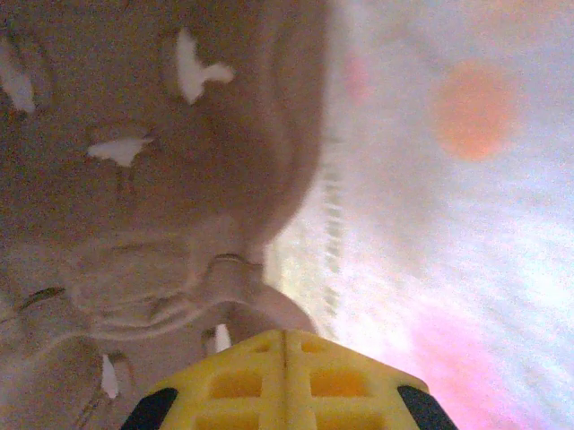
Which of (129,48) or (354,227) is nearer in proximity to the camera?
(129,48)

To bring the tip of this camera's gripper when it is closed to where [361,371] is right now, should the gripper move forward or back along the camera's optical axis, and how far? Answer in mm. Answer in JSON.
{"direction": "back", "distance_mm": 24}

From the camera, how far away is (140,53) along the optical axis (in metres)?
0.107

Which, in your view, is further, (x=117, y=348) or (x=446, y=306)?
(x=446, y=306)

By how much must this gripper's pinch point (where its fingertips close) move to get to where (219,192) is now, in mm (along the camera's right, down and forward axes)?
(-22, -43, 27)

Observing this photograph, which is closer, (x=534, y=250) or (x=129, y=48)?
(x=129, y=48)

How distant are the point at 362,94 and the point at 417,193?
0.200ft

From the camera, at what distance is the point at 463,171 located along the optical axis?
18.4 cm

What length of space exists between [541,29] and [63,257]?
21.6 centimetres

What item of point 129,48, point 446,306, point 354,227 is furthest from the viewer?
point 446,306

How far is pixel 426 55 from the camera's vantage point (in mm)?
160

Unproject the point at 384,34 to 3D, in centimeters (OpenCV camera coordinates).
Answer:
(4.4, -7.9, 15.1)

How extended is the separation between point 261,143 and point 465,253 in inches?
5.61

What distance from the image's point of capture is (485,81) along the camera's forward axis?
169mm

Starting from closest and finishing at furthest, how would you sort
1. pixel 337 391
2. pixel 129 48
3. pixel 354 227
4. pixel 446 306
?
pixel 337 391 < pixel 129 48 < pixel 354 227 < pixel 446 306

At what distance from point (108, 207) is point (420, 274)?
0.530ft

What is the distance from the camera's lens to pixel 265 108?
118 millimetres

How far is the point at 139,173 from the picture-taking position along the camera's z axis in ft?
0.372

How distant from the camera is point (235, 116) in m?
0.116

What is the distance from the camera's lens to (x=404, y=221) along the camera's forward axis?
0.185 metres

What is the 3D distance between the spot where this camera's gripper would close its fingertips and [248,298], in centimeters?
3.2

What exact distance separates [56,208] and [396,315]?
0.576 feet

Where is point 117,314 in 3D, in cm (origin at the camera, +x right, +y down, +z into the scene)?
(-5.3, 3.2, 11.3)

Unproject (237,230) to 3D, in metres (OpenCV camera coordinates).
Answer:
(-0.016, 0.005, 0.124)

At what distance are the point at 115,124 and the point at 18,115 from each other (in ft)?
0.087

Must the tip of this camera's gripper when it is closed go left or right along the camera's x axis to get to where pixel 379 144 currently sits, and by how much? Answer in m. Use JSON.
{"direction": "right", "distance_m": 0.046}

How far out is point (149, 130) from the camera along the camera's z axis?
0.113m
